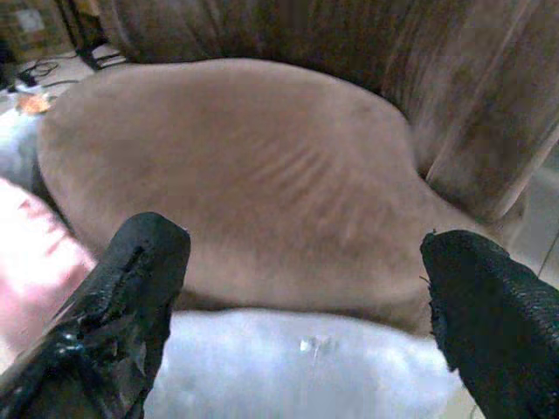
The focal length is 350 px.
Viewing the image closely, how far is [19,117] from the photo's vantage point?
1.789ft

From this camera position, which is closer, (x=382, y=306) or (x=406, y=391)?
(x=406, y=391)

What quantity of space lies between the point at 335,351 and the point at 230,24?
66.6cm

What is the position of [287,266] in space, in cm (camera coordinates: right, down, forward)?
(0.8, 5.8, 33.5)

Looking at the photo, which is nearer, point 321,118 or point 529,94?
point 529,94

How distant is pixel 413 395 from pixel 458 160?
231mm

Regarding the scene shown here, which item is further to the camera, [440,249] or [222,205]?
[222,205]

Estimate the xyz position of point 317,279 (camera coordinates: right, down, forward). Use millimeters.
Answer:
(35, 70, 332)

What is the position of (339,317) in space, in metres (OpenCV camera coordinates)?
(0.056, 0.105, 0.333)

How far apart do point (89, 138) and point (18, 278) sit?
0.655 feet

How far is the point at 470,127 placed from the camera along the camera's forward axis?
34.1cm

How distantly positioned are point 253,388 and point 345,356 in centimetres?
7.6

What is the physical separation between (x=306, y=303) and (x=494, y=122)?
24.1 centimetres

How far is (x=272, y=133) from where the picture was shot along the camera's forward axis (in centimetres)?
45.6

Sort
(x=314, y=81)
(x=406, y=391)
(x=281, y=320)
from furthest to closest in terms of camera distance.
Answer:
(x=314, y=81)
(x=281, y=320)
(x=406, y=391)

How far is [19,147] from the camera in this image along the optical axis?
1.718 feet

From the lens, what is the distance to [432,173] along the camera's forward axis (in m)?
0.403

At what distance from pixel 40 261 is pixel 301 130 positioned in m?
0.332

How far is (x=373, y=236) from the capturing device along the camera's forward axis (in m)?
0.357

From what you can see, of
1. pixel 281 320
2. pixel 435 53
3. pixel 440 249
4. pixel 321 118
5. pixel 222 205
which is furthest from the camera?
pixel 321 118

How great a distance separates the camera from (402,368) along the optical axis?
0.268 metres

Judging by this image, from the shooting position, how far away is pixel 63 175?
450mm

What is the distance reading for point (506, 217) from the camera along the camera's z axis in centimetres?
41.5
